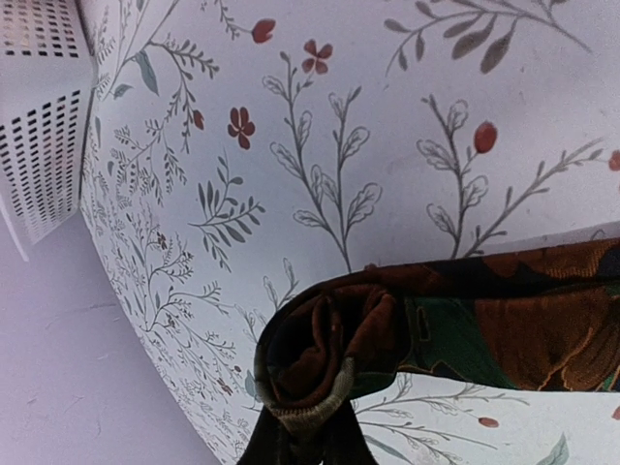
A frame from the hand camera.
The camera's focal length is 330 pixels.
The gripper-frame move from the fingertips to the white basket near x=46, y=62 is 19.3 cm to the left, 12.4 cm up and 14.3 cm forward.
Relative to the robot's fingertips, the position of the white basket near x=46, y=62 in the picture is higher.
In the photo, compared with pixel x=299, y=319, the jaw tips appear lower.
